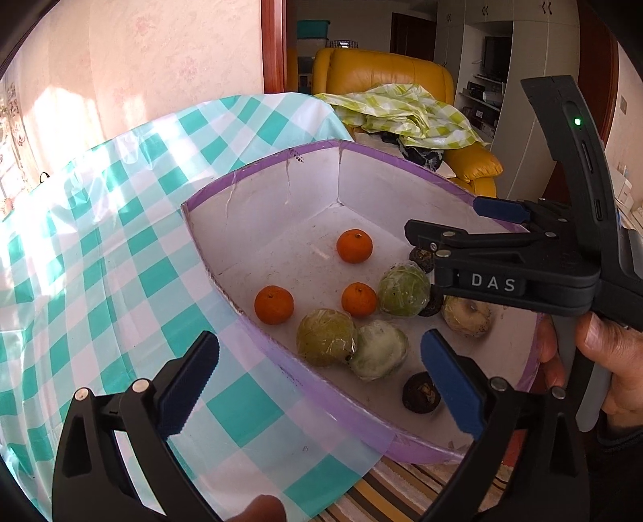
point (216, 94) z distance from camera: 0.627 meters.
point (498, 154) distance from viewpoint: 1.558 meters.
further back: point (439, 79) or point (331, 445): Point (439, 79).
